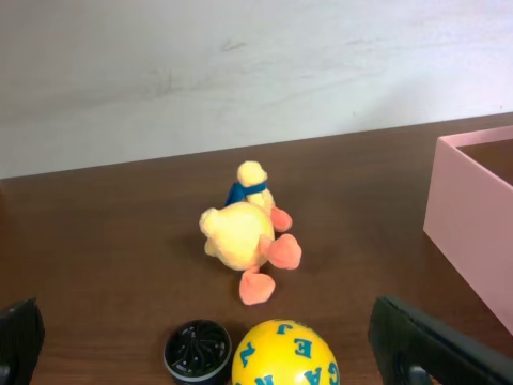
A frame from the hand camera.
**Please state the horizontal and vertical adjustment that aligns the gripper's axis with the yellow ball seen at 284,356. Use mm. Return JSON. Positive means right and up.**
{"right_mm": 47, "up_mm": -108}

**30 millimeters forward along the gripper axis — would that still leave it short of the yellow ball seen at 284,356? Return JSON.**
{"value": true}

